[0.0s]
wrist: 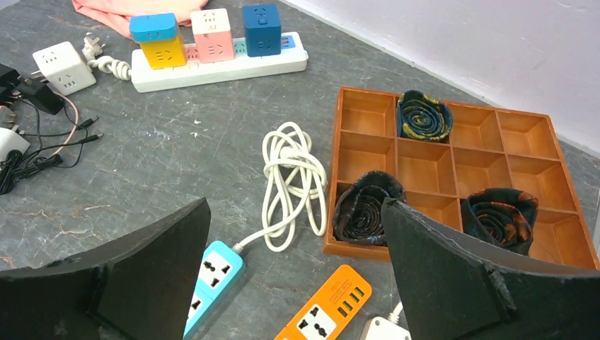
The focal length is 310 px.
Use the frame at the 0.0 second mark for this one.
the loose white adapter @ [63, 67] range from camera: 47 centimeters
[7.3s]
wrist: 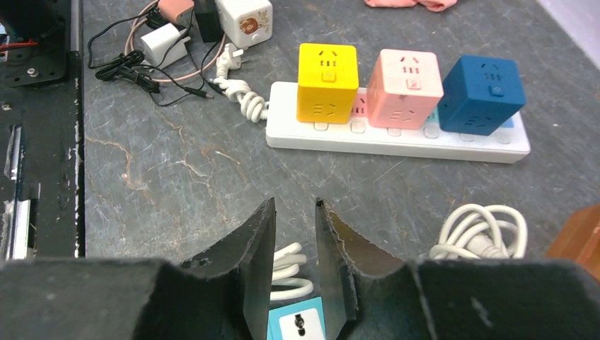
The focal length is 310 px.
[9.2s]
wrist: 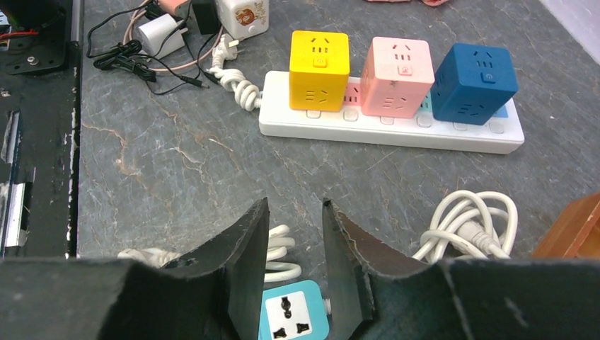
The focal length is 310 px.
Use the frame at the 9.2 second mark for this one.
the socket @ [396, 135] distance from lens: 34 centimeters
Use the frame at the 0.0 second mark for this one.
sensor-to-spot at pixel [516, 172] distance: 47 centimeters
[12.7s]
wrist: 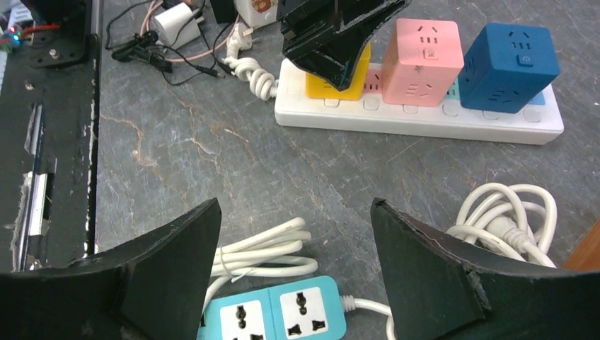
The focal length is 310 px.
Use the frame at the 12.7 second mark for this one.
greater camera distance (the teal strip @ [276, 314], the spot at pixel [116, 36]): the spot at pixel [116, 36]
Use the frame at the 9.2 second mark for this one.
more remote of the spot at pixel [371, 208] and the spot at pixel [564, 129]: the spot at pixel [564, 129]
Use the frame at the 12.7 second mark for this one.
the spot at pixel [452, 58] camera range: 27 centimeters
